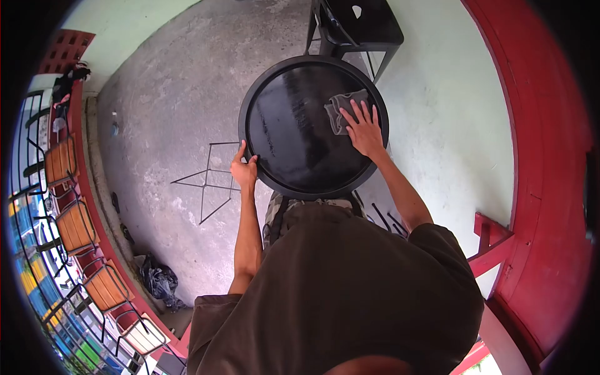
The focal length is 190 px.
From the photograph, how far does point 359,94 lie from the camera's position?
0.522 metres

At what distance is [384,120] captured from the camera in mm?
535

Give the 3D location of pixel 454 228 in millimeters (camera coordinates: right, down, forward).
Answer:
(691, 153, 676)

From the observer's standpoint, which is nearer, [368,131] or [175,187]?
[368,131]

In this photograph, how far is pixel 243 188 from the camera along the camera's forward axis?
0.497 meters

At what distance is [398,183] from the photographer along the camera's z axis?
0.423 m

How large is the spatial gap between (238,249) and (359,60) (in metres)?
1.427

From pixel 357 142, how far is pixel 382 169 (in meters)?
0.113

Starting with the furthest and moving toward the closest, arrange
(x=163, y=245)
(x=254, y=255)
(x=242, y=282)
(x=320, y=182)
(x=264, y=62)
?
(x=163, y=245)
(x=264, y=62)
(x=320, y=182)
(x=254, y=255)
(x=242, y=282)

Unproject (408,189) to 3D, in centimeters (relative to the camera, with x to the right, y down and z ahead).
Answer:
(24.2, -1.2, 40.1)

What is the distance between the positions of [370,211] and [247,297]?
4.017 feet

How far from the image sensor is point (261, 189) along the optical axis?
4.703 ft

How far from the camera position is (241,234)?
424 mm

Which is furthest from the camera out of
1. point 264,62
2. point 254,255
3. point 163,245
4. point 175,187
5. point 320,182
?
point 163,245

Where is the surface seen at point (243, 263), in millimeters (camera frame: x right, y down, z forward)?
(-130, 146, 378)

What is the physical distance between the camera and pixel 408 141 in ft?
3.207

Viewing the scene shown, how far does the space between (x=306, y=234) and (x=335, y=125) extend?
0.352 metres

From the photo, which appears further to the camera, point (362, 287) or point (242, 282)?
point (242, 282)

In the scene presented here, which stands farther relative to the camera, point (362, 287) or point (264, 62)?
point (264, 62)

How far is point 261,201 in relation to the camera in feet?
4.649

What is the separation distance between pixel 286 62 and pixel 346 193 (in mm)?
462

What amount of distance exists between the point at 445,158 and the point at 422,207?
503 mm

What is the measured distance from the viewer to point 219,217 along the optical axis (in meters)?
1.508
